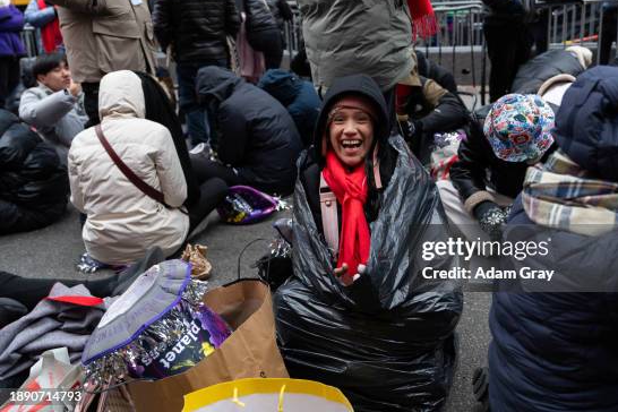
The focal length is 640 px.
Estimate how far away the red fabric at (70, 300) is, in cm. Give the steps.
Edges: (46, 298), (103, 302)
True span ≈ 20.9 cm
Span in the image = √((103 − 46)² + (302 − 298)²) = 57 px
Depth = focal length × true span ÷ span in the image = 640 × 20.9 ÷ 57 = 234.7 cm
